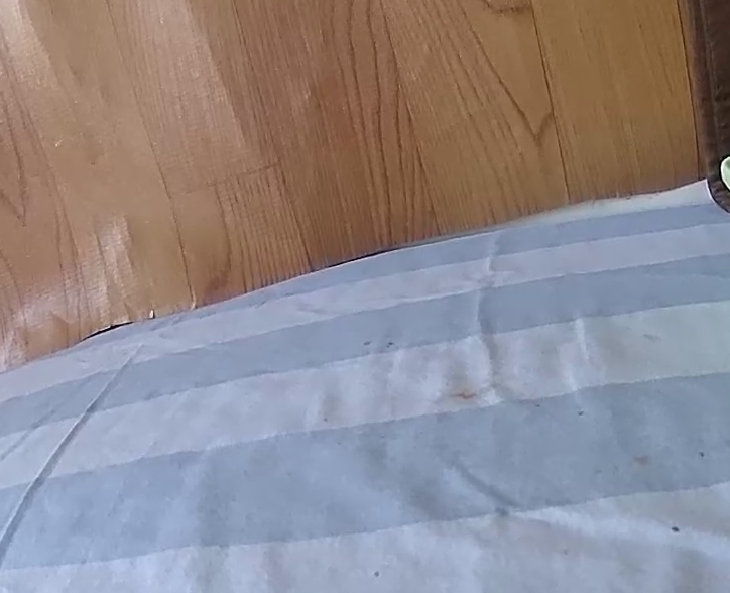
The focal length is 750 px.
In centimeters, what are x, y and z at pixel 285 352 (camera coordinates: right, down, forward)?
(-4.0, 2.7, 37.7)

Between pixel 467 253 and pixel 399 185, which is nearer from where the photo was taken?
pixel 467 253

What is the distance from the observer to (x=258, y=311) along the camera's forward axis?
469 millimetres

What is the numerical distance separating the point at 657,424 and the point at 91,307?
0.450 metres

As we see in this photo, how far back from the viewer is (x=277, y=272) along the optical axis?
0.528 m

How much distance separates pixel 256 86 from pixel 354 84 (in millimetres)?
65

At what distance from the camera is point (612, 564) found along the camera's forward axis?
0.175 m

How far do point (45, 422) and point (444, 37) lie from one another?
1.070 feet

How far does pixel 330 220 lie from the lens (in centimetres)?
51.3

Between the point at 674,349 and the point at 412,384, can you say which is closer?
the point at 674,349

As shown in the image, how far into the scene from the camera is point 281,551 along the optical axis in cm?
22.4

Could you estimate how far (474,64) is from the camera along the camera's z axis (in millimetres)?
463

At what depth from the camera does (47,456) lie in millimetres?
355

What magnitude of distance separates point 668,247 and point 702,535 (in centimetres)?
23.7

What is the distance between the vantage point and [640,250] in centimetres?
38.2

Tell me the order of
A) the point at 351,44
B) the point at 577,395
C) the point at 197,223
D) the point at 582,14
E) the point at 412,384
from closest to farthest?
the point at 577,395
the point at 412,384
the point at 582,14
the point at 351,44
the point at 197,223

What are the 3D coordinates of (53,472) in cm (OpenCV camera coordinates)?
(-15.3, 7.5, 33.5)

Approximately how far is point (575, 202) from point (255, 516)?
1.069 ft

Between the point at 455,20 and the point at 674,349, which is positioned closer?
the point at 674,349

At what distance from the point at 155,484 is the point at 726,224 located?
33.2 cm

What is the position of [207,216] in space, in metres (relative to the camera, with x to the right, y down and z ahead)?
(-0.113, -0.059, 0.527)

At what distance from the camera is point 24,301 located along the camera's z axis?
0.567 meters

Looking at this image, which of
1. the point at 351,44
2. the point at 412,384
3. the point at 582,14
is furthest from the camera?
the point at 351,44
